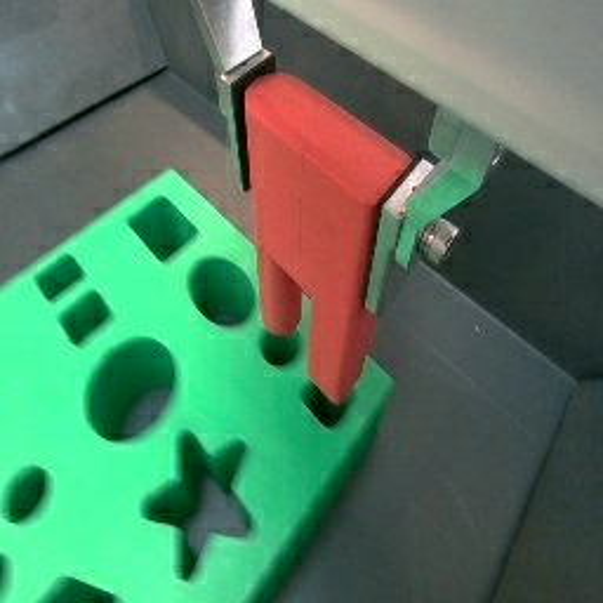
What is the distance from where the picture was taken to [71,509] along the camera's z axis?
182 millimetres

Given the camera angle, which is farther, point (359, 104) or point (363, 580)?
point (359, 104)

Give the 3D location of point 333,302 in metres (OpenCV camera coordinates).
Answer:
(0.015, 0.000, 0.142)

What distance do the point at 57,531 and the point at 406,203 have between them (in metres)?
0.194

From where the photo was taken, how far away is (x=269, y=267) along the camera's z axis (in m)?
0.172

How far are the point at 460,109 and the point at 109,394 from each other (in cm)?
23.6

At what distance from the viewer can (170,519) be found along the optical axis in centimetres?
21.0

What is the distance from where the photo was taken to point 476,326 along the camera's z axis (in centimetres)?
29.6

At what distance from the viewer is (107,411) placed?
0.235 m

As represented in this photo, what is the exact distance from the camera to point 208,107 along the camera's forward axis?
17.83 inches

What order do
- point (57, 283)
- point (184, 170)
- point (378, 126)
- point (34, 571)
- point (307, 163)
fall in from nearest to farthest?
point (307, 163) < point (34, 571) < point (57, 283) < point (378, 126) < point (184, 170)

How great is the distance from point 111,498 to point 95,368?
64mm

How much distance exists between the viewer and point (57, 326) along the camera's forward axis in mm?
235

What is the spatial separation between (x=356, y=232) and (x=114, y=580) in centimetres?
16.0

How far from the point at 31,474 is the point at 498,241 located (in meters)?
0.324

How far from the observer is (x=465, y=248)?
0.298 meters

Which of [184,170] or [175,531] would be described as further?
[184,170]

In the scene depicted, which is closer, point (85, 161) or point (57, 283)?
point (57, 283)

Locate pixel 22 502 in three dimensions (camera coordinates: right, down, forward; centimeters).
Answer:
(-14.6, 8.1, 19.5)

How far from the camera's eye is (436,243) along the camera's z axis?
105 millimetres

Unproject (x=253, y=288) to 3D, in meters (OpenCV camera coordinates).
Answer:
(-0.029, -0.007, 0.254)

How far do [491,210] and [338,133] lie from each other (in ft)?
0.665

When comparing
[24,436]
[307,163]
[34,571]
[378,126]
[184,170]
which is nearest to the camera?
[307,163]
